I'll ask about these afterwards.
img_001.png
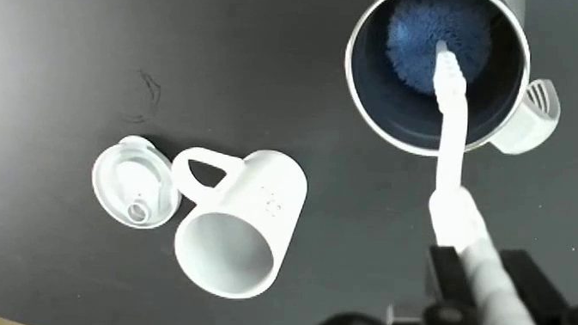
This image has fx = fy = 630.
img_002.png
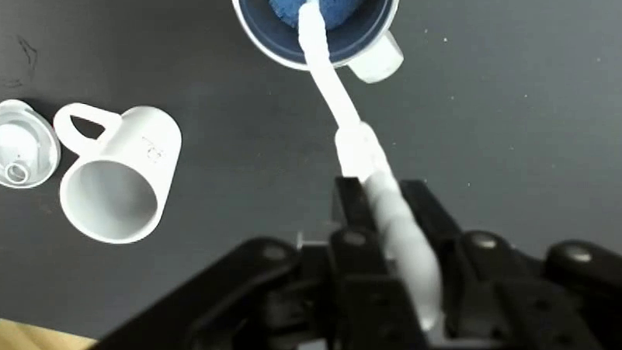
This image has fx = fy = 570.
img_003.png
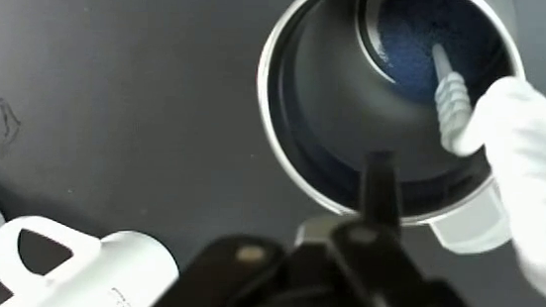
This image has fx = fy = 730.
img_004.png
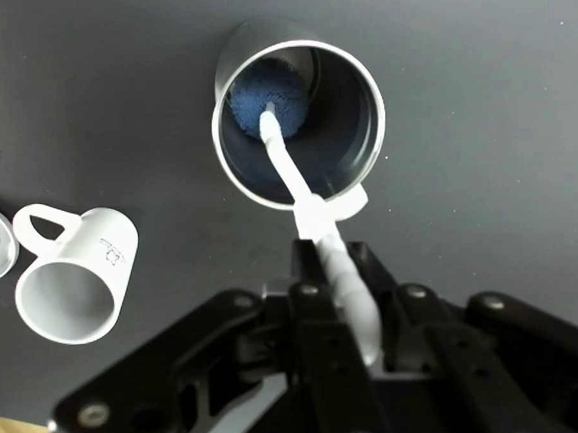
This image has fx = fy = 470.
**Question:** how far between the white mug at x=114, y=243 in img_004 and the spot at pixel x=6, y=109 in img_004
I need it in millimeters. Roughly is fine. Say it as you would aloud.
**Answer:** one hundred sixty-seven millimetres

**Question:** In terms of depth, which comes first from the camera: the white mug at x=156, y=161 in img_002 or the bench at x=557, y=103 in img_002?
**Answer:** the white mug

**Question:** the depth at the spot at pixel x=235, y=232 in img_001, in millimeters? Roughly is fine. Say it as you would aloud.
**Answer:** five hundred fifty-seven millimetres

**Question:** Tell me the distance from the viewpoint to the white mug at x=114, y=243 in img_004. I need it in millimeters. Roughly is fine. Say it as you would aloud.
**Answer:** four hundred sixteen millimetres

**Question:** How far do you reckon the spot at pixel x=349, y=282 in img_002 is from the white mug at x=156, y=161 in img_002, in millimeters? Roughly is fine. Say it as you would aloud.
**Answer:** three hundred ninety-nine millimetres

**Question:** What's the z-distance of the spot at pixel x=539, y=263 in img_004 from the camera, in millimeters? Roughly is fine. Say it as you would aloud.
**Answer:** five hundred fifty-eight millimetres

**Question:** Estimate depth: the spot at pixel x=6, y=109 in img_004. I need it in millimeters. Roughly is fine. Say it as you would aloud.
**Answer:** four hundred twenty-four millimetres

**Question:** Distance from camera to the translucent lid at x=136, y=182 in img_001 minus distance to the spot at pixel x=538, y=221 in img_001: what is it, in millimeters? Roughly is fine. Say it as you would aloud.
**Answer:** eighty-three millimetres

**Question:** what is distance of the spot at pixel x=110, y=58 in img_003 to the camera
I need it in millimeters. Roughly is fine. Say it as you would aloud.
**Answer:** four hundred ninety-eight millimetres

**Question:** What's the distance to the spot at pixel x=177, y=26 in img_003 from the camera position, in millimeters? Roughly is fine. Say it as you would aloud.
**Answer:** four hundred seventy-eight millimetres

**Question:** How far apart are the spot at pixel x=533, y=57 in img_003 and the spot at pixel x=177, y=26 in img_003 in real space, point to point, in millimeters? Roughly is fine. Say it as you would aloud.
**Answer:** two hundred twenty-six millimetres

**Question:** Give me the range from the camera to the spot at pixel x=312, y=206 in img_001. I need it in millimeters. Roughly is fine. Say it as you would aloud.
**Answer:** six hundred eleven millimetres

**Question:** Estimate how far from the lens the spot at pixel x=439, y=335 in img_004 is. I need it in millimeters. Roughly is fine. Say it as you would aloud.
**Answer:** one hundred two millimetres

